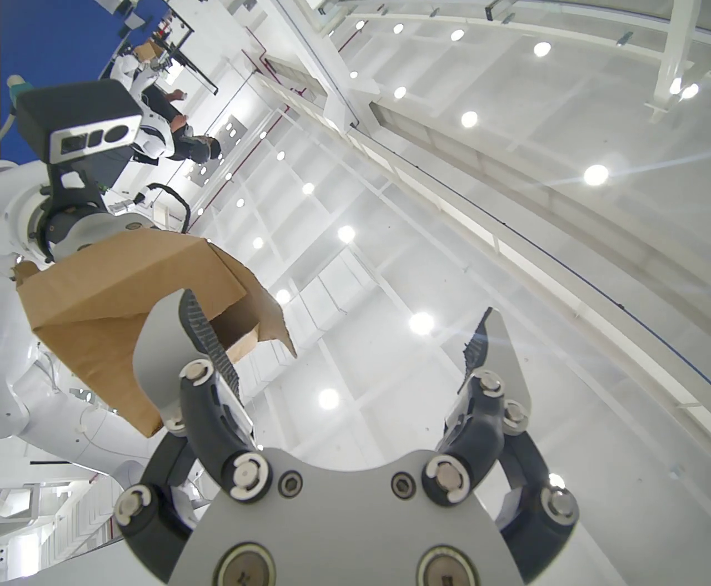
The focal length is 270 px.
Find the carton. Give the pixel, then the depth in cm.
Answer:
(111, 289), 10.9 cm

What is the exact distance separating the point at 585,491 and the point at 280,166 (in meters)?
8.472

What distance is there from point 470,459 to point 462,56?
6611 mm

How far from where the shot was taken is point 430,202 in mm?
4875

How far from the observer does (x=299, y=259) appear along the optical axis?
5977 millimetres

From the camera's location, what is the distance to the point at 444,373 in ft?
13.305

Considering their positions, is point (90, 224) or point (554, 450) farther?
point (554, 450)

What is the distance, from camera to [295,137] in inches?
286.10

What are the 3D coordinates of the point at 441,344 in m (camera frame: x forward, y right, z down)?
(4.228, 1.515, 0.704)

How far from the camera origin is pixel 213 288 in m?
0.137

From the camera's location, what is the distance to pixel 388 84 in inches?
214.88

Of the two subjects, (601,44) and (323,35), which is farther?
(323,35)

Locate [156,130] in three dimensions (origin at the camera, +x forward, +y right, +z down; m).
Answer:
(1.740, -1.310, -1.170)

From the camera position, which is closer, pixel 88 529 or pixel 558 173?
pixel 558 173

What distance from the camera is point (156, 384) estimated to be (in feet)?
0.273

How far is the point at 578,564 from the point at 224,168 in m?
10.136

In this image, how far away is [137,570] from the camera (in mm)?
296

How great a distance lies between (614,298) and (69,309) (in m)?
4.363
